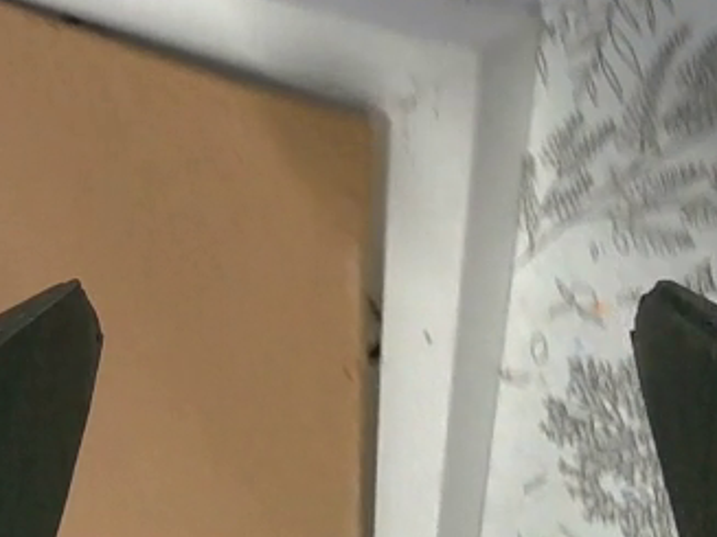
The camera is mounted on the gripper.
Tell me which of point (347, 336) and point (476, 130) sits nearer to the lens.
point (476, 130)
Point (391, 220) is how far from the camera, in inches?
8
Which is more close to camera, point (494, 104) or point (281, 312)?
point (494, 104)
